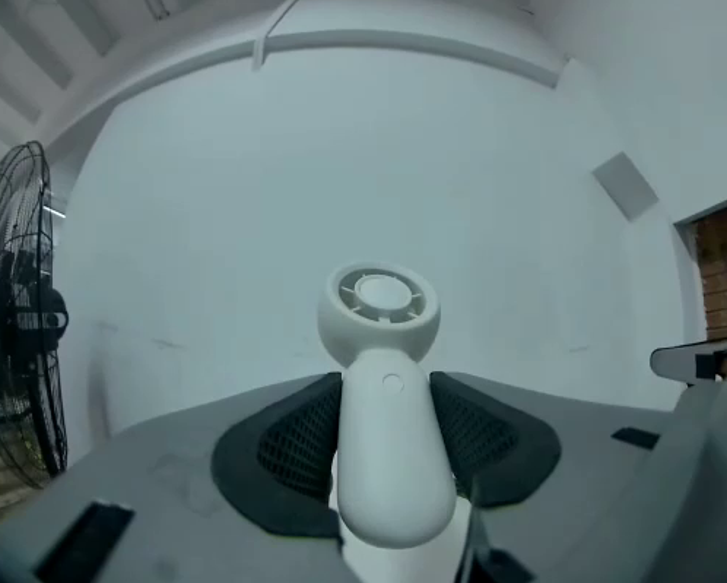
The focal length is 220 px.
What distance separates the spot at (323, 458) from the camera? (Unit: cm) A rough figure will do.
8 centimeters
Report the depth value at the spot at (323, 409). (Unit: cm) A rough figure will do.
8 centimeters
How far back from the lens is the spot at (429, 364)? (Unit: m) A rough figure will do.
0.42 meters
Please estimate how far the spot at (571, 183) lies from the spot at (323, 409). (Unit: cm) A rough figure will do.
83 centimeters
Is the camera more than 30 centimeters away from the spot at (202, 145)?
Yes
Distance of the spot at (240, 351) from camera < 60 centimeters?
Yes
